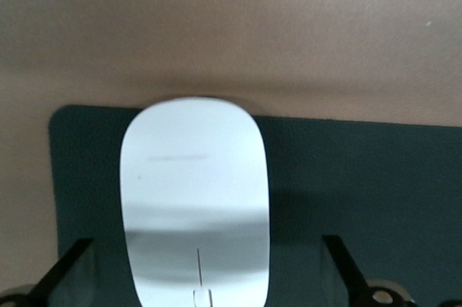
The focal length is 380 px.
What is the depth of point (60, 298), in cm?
11.9
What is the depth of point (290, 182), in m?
0.171
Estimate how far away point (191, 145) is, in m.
0.149
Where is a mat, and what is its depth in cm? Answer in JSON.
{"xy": [387, 185], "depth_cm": 17.3}
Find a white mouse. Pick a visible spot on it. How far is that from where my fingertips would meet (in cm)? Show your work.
Where the fingertips would meet: pixel (211, 243), depth ≈ 16.4 cm
White mouse: pixel (196, 203), depth ≈ 15.4 cm
Forward = object depth - fingertip depth = 15.4 - 16.4 = -1.0 cm
Right of the fingertips ≈ -0.5 cm
Down from the fingertips ≈ -2.0 cm
Distance = sqrt(forward^2 + right^2 + down^2) = sqrt((-1.0)^2 + (-0.5)^2 + (-2.0)^2) = 2.3 cm
